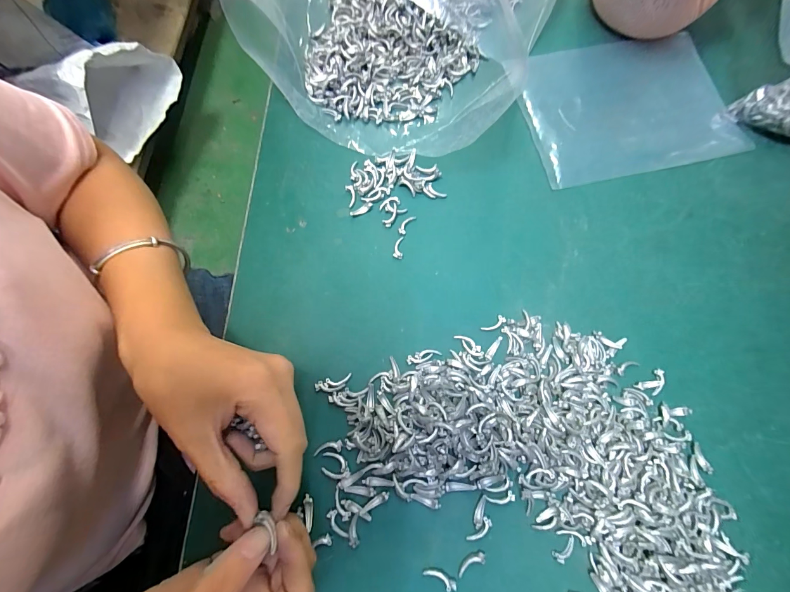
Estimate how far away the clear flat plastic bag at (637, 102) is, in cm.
35.0
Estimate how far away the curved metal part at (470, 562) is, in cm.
23.4
